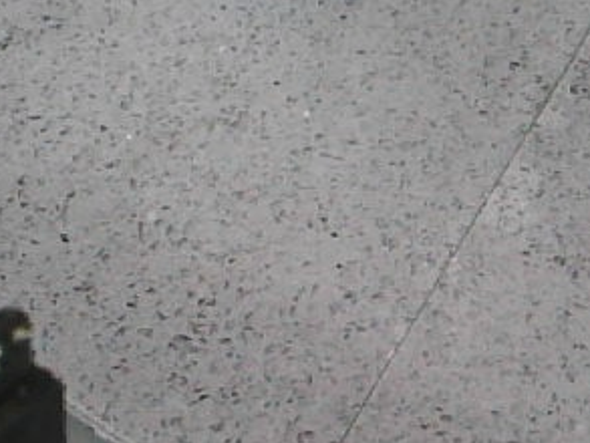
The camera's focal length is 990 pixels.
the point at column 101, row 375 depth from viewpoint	28.8 centimetres
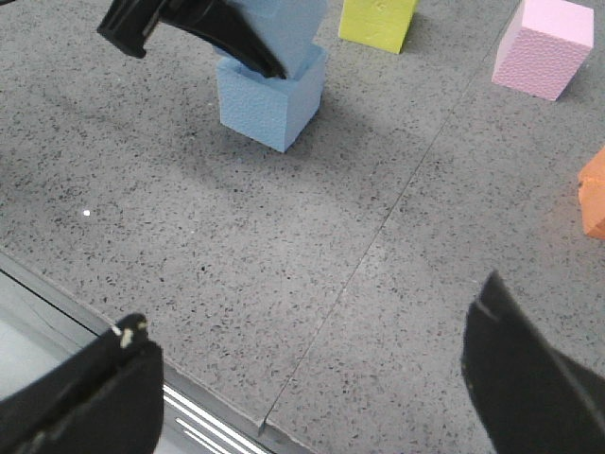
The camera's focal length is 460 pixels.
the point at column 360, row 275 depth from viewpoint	31.2 centimetres
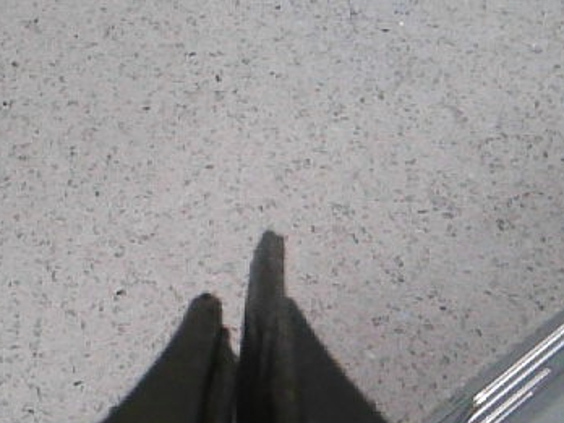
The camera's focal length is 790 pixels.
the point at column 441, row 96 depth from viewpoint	32.9 centimetres
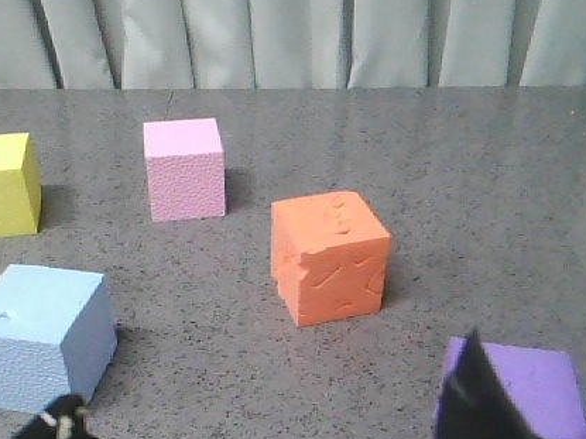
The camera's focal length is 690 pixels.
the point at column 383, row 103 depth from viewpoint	75.1 centimetres
